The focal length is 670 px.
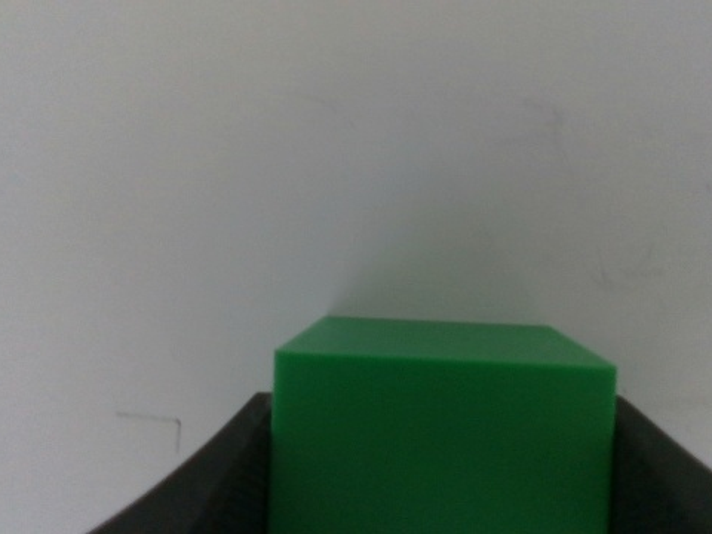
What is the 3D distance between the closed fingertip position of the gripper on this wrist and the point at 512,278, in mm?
49

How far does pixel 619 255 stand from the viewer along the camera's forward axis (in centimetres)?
14.7

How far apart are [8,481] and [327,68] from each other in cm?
12.0

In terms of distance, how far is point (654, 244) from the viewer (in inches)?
5.76

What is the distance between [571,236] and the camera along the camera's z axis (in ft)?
0.487

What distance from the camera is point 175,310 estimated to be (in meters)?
0.156

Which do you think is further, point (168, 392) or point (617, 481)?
point (168, 392)

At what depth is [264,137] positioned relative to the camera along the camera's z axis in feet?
0.513

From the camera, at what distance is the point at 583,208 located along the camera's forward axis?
0.148 metres

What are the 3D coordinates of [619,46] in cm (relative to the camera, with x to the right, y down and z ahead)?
(5.9, -4.9, 14.9)

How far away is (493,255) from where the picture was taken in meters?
0.150

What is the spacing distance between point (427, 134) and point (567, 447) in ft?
0.263

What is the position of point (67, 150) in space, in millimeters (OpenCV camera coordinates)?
(-67, -27, 161)

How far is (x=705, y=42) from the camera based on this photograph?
0.147 meters

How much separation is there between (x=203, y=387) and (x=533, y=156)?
0.091m

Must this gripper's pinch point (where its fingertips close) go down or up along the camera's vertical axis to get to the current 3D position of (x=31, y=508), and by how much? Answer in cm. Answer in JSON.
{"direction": "down", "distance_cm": 2.3}

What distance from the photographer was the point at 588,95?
0.149 m

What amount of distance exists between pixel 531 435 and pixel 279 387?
38mm

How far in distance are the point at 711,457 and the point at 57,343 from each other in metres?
0.149

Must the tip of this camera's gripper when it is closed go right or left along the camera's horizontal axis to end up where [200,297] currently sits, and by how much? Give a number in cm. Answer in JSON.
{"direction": "left", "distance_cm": 4.8}

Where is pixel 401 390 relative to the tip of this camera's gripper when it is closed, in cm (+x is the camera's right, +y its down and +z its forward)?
(-0.6, -1.4, -2.0)

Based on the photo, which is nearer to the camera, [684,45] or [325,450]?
[325,450]

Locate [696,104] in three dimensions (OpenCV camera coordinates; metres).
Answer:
(0.076, -0.036, 0.146)

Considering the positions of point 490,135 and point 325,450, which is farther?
point 490,135

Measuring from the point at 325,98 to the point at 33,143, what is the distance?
0.229ft
